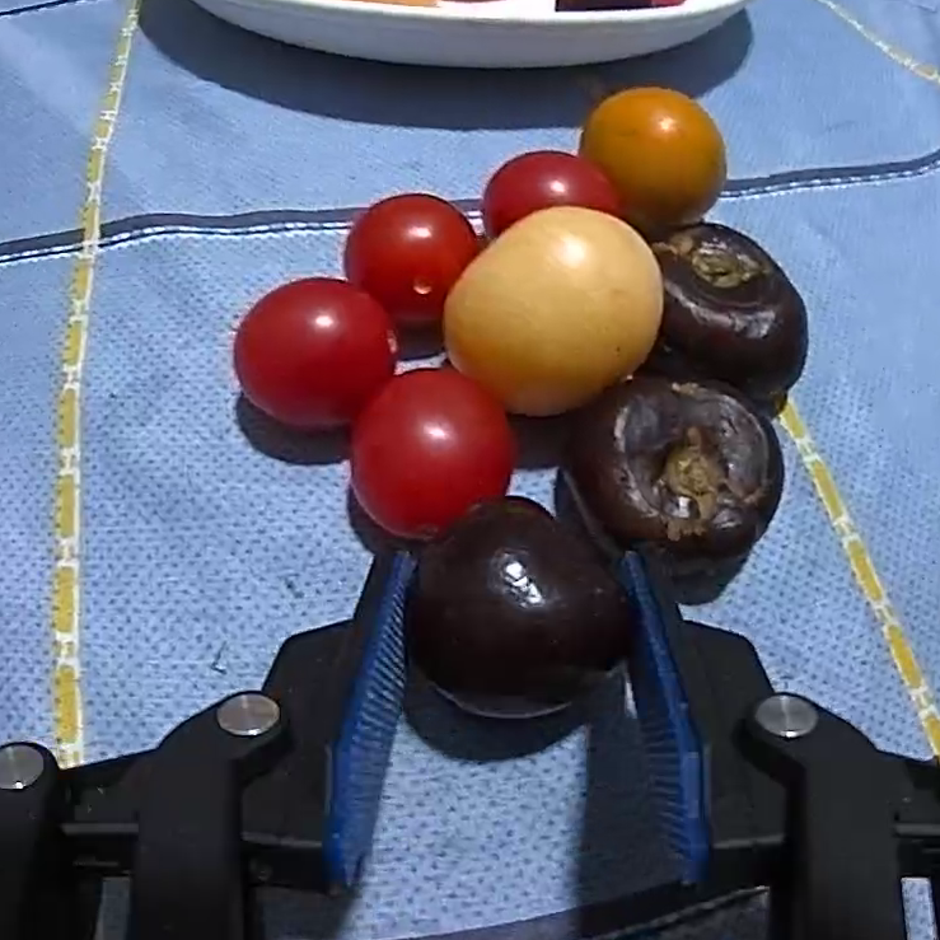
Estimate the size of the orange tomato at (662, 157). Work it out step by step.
Physical size ≈ 3.6 cm
Edges: (617, 94), (703, 214)
Size in pixels = √((703 − 617)² + (214 − 94)²) = 148 px
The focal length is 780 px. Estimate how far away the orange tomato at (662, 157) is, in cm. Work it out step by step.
Depth = focal length × physical size / size in pixels = 780 × 3.6 / 148 = 19.0 cm
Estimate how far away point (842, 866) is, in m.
0.055
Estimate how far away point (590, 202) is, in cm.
17.1
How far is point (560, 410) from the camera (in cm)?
14.3
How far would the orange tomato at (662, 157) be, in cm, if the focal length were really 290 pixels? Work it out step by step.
Depth = focal length × physical size / size in pixels = 290 × 3.6 / 148 = 7.1 cm
